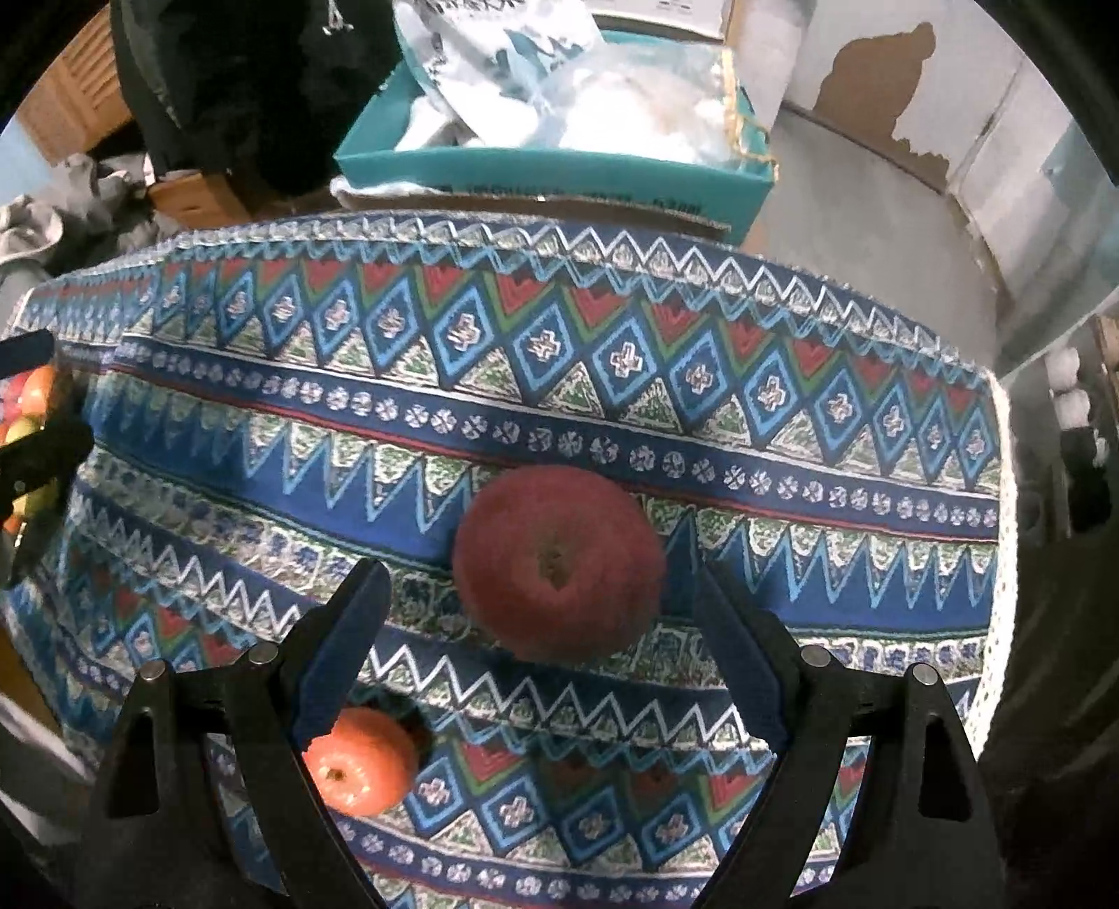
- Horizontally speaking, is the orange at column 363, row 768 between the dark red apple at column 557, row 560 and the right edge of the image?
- no
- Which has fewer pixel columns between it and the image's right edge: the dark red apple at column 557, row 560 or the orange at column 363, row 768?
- the dark red apple
